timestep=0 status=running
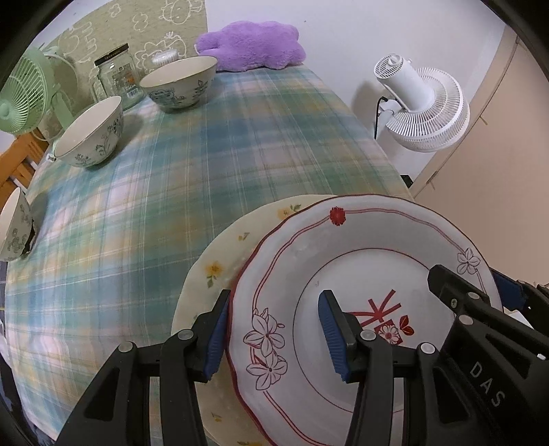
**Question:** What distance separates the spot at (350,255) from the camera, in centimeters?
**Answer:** 13.8 centimetres.

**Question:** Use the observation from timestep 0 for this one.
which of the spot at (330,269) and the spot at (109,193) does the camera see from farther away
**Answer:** The spot at (109,193).

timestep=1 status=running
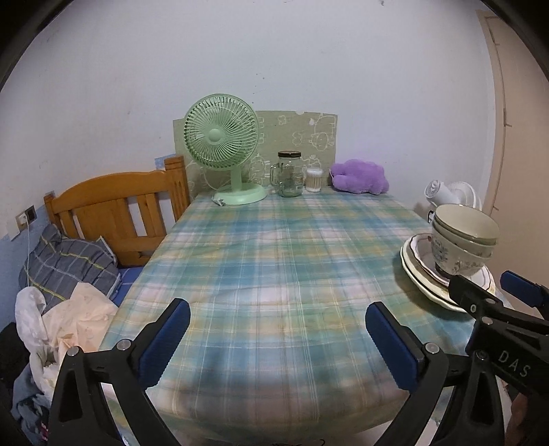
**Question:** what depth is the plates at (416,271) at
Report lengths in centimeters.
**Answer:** 25.8 centimetres.

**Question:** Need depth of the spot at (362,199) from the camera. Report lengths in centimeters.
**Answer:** 64.5 centimetres.

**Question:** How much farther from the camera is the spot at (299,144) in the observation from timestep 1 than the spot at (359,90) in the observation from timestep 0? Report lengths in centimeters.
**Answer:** 17.6 centimetres.

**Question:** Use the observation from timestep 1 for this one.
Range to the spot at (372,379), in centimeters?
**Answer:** 17.1 centimetres.

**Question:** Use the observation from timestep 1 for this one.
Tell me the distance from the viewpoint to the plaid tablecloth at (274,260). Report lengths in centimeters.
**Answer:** 36.4 centimetres.

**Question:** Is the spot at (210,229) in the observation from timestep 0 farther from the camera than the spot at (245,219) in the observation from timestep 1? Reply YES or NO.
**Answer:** NO.

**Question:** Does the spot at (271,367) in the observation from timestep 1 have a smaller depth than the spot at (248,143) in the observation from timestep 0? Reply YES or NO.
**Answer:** YES.

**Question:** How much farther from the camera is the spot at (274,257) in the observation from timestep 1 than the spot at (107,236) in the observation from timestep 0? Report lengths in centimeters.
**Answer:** 19.7 centimetres.

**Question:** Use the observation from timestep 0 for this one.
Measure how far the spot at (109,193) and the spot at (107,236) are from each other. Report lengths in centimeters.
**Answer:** 6.3 centimetres.

